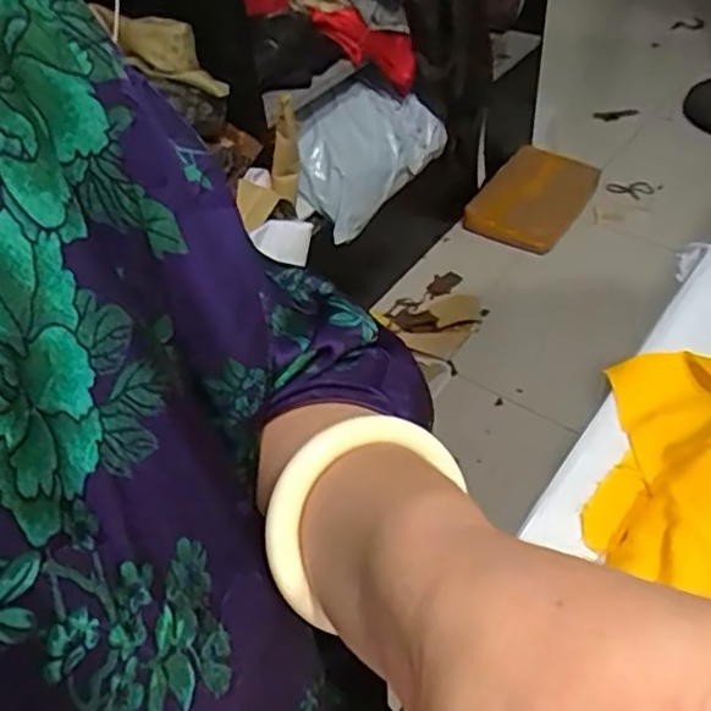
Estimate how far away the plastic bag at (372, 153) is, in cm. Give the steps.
Edge pixels: (298, 212), (416, 97)
True size ~ 26.5 cm
Size in pixels = sqrt((416 - 298)**2 + (212 - 97)**2) = 165 px
Focal length ~ 710 px
Distance from the camera = focal length * true size / size in pixels = 710 * 26.5 / 165 = 114.0 cm
